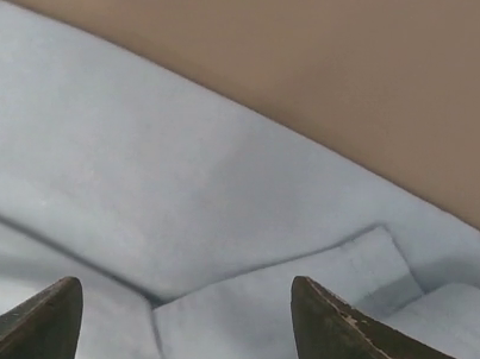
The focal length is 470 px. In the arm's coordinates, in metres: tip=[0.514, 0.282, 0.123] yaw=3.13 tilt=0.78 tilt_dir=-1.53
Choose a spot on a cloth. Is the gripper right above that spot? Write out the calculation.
Cloth: pixel (5, 153)
Going straight down, the gripper lands at: (196, 245)
Gap right in the picture ≈ -0.099 m
Gap up in the picture ≈ 0.046 m
Picture right, in the arm's axes = (cos(yaw), sin(yaw)) = (cos(3.13), sin(3.13)) = (-1.000, 0.012)
Picture up, in the arm's axes = (-sin(yaw), cos(yaw)) = (-0.012, -1.000)
Move = gap right × picture right + gap up × picture up = -0.099 × (-1.000, 0.012) + 0.046 × (-0.012, -1.000) = (0.098, -0.047) m
New position = tip + move = (0.514, 0.282) + (0.098, -0.047) = (0.612, 0.235) m
Distance to move = √(0.098² + (-0.047)²) = 0.109 m
Lined up (within 0.02 m)? 0.109 ≥ 0.02, so no
